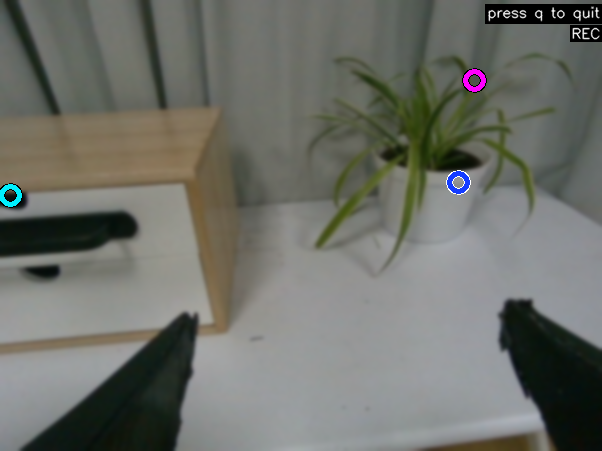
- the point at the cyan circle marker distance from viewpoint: 0.345 meters
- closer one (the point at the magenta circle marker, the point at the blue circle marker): the point at the blue circle marker
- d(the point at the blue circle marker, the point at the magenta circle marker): 0.225 meters
